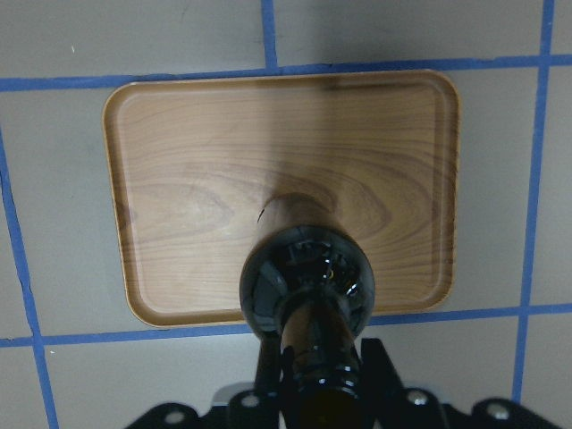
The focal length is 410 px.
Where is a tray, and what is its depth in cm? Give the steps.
Position in the image: (201, 151)
Endpoints: (115, 206), (455, 190)
Apparent span = √((455 − 115)² + (206 − 190)²) = 340 px
True span ≈ 31.2 cm
Distance from the camera = focal length × true span ÷ apparent span = 410 × 31.2 ÷ 340 = 37.6 cm
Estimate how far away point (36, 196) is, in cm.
36.8
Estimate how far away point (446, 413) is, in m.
0.112
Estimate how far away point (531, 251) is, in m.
0.402
